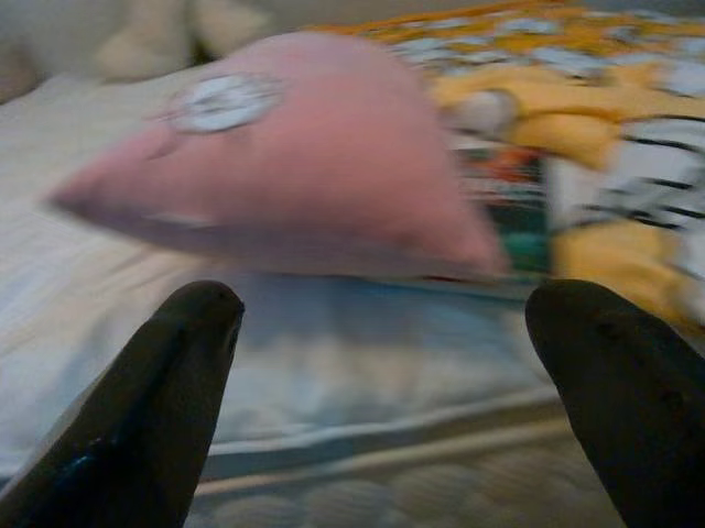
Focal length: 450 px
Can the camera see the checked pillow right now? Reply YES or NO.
NO
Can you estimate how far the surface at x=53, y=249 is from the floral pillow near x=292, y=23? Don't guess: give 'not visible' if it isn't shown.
not visible
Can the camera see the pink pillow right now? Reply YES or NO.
YES
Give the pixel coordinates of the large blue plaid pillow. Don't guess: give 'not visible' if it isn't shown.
not visible
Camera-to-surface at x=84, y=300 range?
36.1 cm
